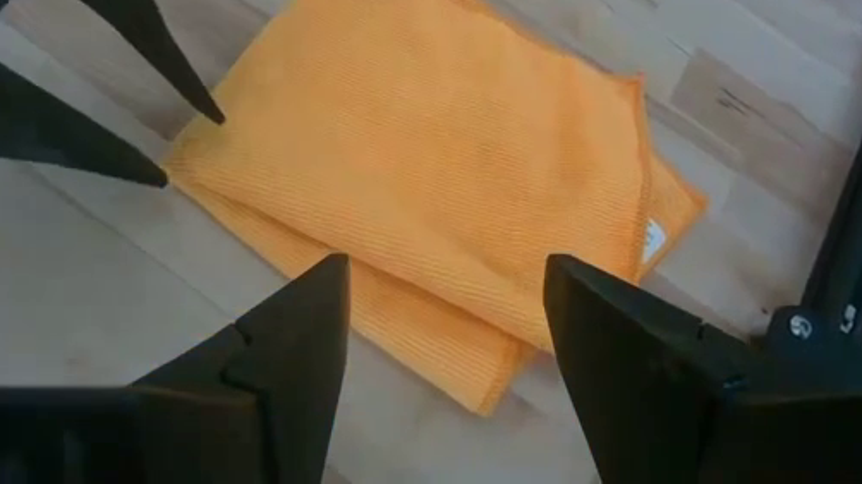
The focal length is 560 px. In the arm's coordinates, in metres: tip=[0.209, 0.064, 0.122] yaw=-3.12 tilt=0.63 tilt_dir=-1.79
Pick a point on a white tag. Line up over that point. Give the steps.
White tag: at (655, 234)
Spot straight below the gripper: (365, 297)
Error right in the picture ≈ 0.145 m
Error up in the picture ≈ 0.033 m
Picture right, in the arm's axes = (cos(yaw), sin(yaw)) = (cos(-3.12), sin(-3.12)) = (-1.000, -0.022)
Picture up, in the arm's axes = (-sin(yaw), cos(yaw)) = (0.022, -1.000)
Move = error right × picture right + error up × picture up = 0.145 × (-1.000, -0.022) + 0.033 × (0.022, -1.000) = (-0.144, -0.036) m
Goal = tip + move = (0.209, 0.064) + (-0.144, -0.036) = (0.065, 0.028) m
Length of the move = √((-0.144)² + (-0.036)²) = 0.148 m
Lined up to begin with (within 0.02 m)? 0.148 ≥ 0.02, so no
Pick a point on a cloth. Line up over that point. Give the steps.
Cloth: at (430, 148)
Spot straight below the gripper: (365, 297)
Error right in the picture ≈ 0.030 m
Error up in the picture ≈ 0.070 m
Picture right, in the arm's axes = (cos(yaw), sin(yaw)) = (cos(-3.12), sin(-3.12)) = (-1.000, -0.022)
Picture up, in the arm's axes = (-sin(yaw), cos(yaw)) = (0.022, -1.000)
Move = error right × picture right + error up × picture up = 0.030 × (-1.000, -0.022) + 0.070 × (0.022, -1.000) = (-0.028, -0.071) m
Goal = tip + move = (0.209, 0.064) + (-0.028, -0.071) = (0.181, -0.007) m
Length of the move = √((-0.028)² + (-0.071)²) = 0.076 m
Lined up to begin with (within 0.02 m)? 0.076 ≥ 0.02, so no
